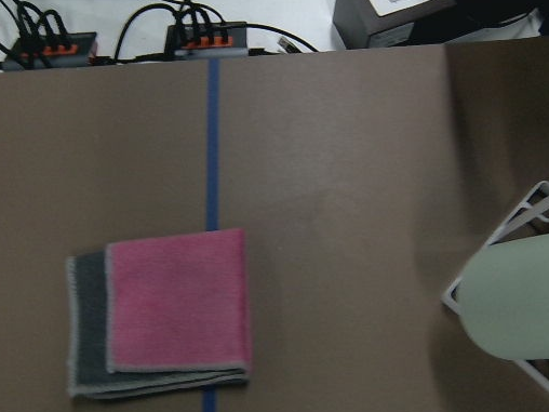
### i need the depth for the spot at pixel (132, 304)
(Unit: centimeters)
~38.2cm

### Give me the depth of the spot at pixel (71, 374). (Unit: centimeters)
~37.2cm

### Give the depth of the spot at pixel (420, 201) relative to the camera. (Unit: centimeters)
~42.0cm

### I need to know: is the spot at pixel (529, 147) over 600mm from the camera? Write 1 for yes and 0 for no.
0

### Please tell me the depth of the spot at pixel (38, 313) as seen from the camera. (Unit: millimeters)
~392mm

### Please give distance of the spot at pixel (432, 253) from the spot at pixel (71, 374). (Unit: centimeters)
~29.6cm

